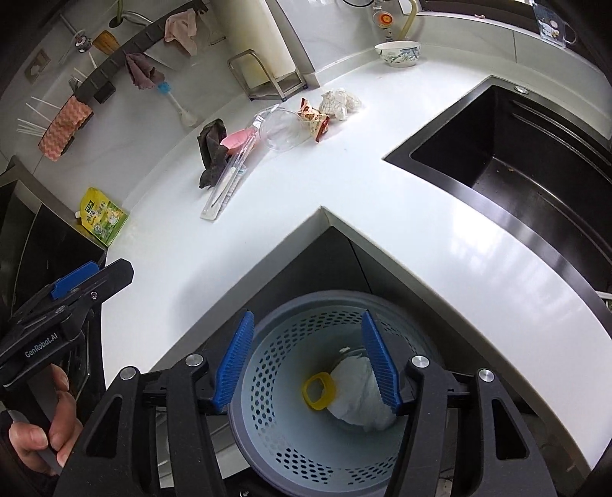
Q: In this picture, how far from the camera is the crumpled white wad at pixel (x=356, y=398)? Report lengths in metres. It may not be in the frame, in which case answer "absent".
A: Around 0.399 metres.
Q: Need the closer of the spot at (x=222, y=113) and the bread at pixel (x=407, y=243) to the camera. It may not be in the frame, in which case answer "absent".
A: absent
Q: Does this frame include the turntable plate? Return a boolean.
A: False
